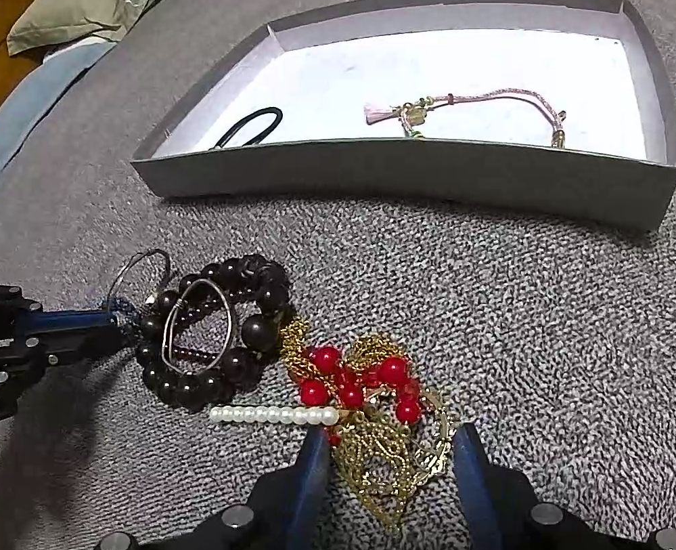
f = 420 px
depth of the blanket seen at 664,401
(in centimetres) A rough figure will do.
10 cm
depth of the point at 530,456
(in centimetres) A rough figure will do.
11 cm
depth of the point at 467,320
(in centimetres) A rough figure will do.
14 cm
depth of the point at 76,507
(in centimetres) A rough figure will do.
16 cm
